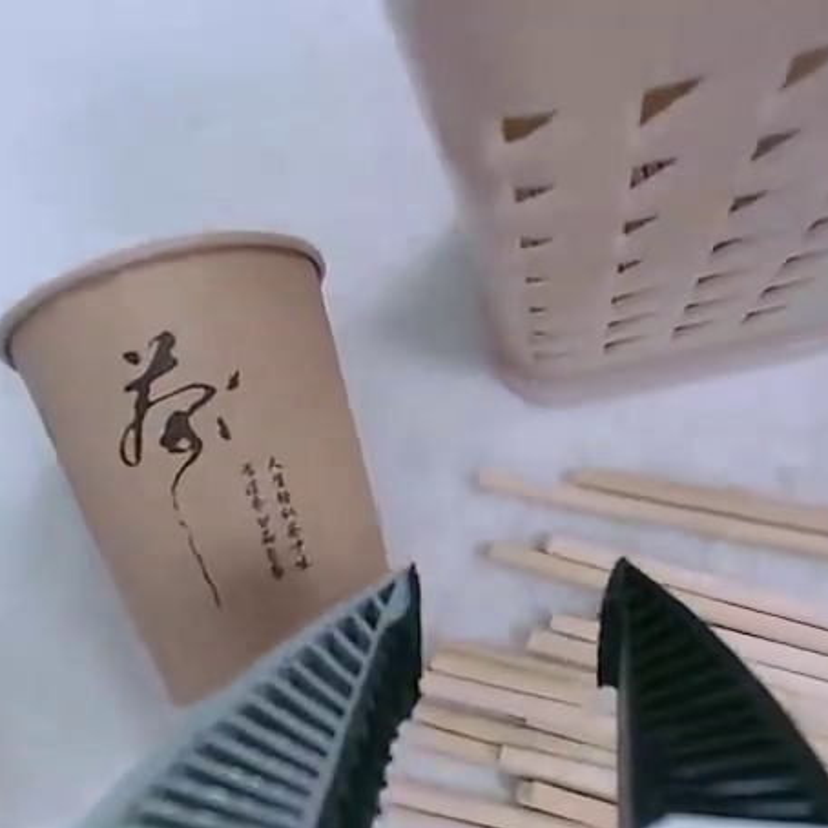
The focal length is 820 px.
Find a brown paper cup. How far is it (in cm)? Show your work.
Position in the image: (179, 369)
Edge pixels: (83, 511), (342, 381)
Span in pixels = sqrt((342 - 83)^2 + (511 - 381)^2) = 290 px
Physical span ≈ 5.7 cm
Depth = focal length * physical span / span in pixels = 820 * 5.7 / 290 = 16.1 cm
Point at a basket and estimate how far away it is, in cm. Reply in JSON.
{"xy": [703, 183], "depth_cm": 11.2}
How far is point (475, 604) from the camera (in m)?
0.210
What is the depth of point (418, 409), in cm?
22.0
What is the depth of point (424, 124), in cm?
23.3
